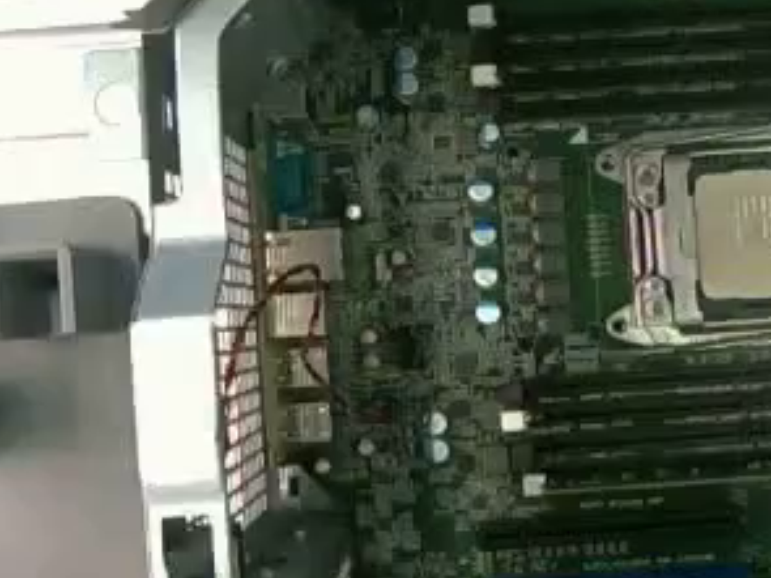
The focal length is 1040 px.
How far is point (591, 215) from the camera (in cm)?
35.9
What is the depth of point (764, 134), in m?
0.359
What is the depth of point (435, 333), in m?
0.357
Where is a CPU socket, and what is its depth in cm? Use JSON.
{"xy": [754, 226], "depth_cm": 35.3}
